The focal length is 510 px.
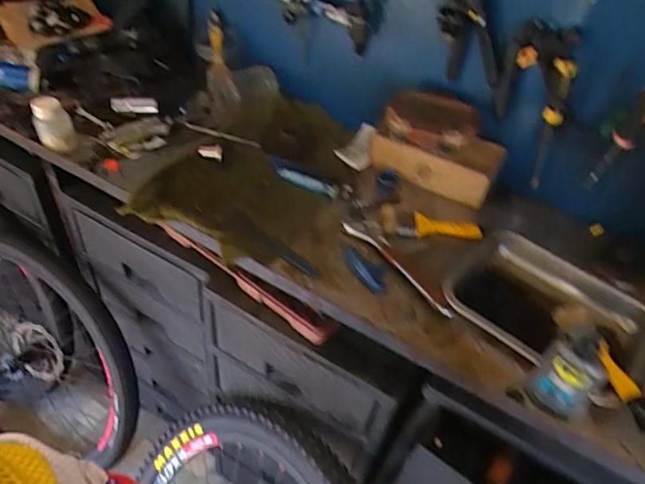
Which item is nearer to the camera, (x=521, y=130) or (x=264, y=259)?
(x=264, y=259)

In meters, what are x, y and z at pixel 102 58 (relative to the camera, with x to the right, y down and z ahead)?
(-0.430, -0.358, 1.000)

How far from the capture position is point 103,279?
1121 mm

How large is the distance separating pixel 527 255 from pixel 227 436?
62.9cm

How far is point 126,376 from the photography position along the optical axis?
3.799 ft

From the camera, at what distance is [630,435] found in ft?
2.01

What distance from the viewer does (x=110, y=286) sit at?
3.695ft

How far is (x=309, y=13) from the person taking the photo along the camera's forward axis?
0.90 m

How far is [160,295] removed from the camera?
1010mm

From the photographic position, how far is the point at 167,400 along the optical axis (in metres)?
1.35

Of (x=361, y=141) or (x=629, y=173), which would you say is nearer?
(x=629, y=173)

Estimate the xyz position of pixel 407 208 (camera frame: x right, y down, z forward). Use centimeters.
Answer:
(14.2, -5.7, 85.9)

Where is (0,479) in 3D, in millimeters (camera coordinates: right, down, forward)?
(-147, 109, 234)

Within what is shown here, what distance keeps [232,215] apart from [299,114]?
35.6 centimetres

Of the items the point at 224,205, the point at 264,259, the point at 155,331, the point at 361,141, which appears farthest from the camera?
the point at 155,331

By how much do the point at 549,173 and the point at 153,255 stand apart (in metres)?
0.71

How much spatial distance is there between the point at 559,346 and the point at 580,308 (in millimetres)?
147

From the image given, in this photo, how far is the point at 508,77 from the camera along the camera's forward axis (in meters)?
0.81

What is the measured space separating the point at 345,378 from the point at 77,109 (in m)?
0.69

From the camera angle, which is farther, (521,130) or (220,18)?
(220,18)

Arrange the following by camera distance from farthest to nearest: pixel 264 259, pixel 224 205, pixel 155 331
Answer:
pixel 155 331
pixel 224 205
pixel 264 259

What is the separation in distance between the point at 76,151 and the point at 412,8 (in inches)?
23.72

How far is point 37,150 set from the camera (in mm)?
853
